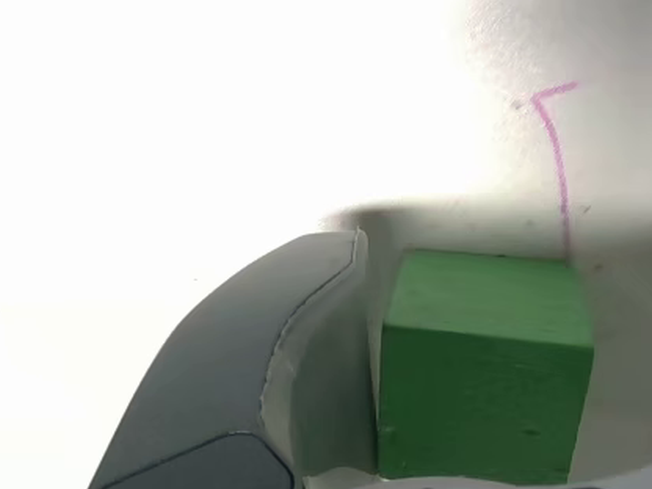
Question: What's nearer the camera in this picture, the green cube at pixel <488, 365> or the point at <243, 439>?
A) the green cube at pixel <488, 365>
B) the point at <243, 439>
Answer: B) the point at <243, 439>

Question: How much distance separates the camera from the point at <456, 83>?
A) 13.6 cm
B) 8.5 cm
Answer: A) 13.6 cm

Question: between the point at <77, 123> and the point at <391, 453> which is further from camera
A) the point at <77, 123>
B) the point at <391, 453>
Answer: A) the point at <77, 123>

